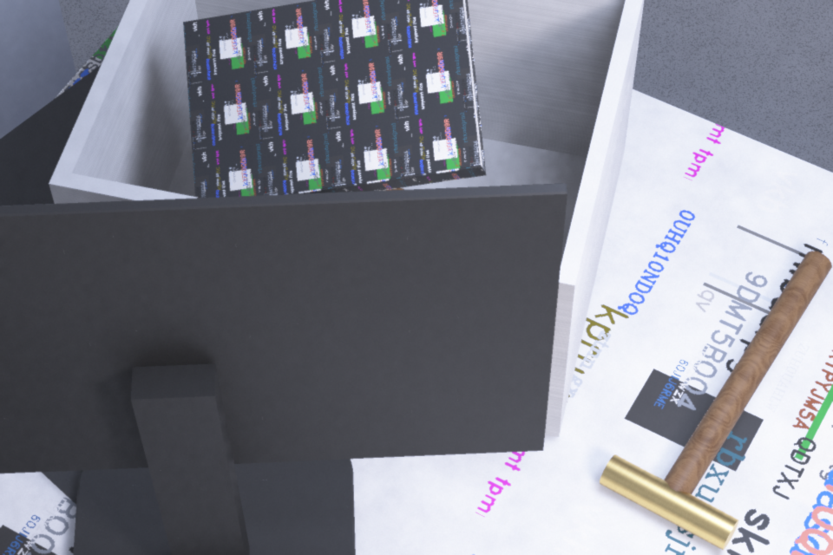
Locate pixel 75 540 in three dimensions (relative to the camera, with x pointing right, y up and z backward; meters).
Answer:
(-0.266, -0.206, -1.478)

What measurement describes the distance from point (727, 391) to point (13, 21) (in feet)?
3.248

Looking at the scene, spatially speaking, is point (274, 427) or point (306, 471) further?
point (306, 471)

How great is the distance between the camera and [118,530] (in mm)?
1483

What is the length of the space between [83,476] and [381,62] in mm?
407

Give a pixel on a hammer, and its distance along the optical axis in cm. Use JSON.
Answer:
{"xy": [719, 421], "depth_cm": 151.8}

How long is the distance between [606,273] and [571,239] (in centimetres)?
25.9

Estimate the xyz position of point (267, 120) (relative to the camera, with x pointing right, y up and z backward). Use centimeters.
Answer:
(-11.6, 12.3, -147.2)

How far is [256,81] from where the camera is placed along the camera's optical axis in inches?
58.28

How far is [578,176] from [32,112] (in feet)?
2.697

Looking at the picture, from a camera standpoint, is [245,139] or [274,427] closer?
[274,427]

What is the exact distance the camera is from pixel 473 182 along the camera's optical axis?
66.21 inches

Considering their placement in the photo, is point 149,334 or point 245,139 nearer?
point 149,334

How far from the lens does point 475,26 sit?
1.589 m

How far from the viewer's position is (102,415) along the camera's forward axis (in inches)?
51.30

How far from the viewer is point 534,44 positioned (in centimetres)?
159.0

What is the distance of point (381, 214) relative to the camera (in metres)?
1.124

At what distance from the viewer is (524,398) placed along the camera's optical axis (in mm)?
1308
